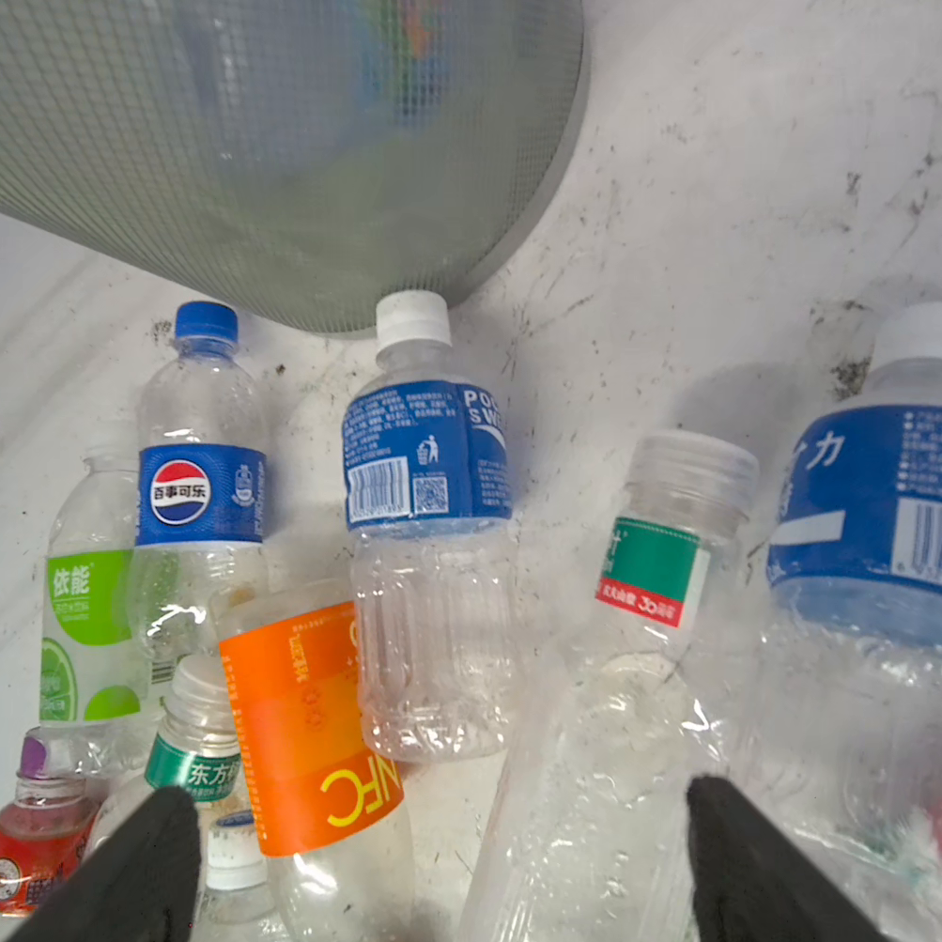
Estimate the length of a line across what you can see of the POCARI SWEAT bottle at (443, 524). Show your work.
True span ≈ 5.7 cm
Opposite edges: (353, 531), (509, 519)
Span in the image = √((509 - 353)² + (531 - 519)²) = 156 px
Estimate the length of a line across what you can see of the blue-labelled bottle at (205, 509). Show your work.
True span ≈ 5.4 cm
Opposite edges: (139, 508), (264, 510)
Span in the image = √((264 - 139)² + (510 - 508)²) = 125 px
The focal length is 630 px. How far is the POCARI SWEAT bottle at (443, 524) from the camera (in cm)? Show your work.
Distance = focal length × true span / span in the image = 630 × 5.7 / 156 = 23.0 cm
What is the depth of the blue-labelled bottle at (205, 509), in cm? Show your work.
Distance = focal length × true span / span in the image = 630 × 5.4 / 125 = 27.2 cm
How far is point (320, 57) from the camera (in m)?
0.159
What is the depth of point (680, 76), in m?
0.261
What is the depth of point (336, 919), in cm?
22.6
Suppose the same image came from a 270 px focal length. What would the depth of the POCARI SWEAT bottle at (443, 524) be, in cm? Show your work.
Distance = focal length × true span / span in the image = 270 × 5.7 / 156 = 9.9 cm
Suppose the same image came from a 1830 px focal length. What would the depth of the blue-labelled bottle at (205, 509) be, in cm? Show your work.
Distance = focal length × true span / span in the image = 1830 × 5.4 / 125 = 79.1 cm
